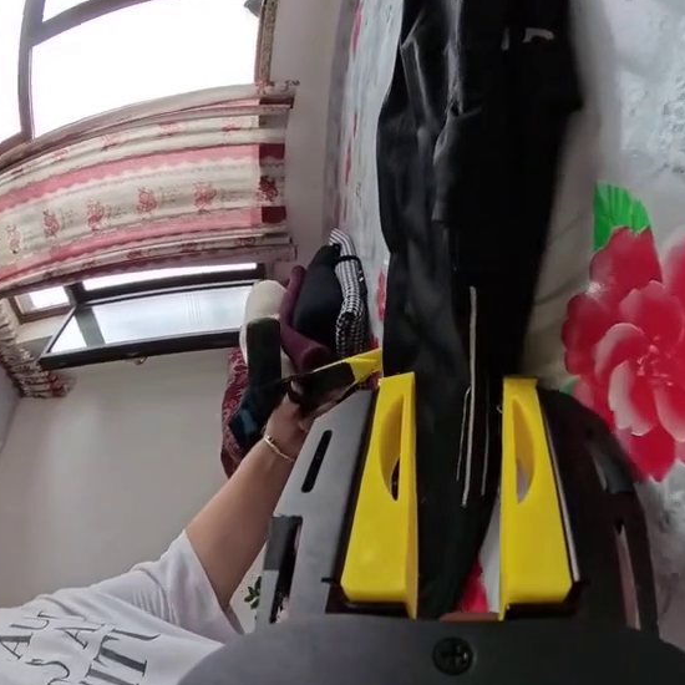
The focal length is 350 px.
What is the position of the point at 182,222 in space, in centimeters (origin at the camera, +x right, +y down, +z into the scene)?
(-75.9, -55.3, 154.1)

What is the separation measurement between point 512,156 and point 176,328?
192.1 cm

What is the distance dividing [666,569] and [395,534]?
7.8 cm

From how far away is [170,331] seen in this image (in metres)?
1.765

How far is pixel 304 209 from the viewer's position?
161.9cm

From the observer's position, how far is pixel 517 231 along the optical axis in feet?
0.351

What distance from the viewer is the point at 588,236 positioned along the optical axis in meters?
0.092

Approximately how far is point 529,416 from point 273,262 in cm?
172.9

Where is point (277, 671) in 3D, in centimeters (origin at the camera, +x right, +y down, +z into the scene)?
(-1.4, 5.0, 4.0)

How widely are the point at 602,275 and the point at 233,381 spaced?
1.630m

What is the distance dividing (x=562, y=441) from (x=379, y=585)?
0.189 feet

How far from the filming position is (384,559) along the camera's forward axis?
60 millimetres

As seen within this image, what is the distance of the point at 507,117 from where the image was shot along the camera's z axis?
90 millimetres

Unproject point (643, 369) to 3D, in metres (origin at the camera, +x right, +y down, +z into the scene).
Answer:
(0.080, 0.005, 0.070)

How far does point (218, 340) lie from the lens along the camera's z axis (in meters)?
1.625

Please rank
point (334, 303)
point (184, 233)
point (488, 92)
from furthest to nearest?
point (184, 233) → point (334, 303) → point (488, 92)

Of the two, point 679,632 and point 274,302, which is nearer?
point 679,632

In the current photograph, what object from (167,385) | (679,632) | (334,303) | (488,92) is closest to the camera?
(679,632)

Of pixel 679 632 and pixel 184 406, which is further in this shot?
pixel 184 406

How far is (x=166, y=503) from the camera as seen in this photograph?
148.1cm

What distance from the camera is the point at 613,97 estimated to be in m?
0.072

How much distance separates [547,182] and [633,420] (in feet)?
0.283

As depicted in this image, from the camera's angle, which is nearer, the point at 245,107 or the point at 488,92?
the point at 488,92
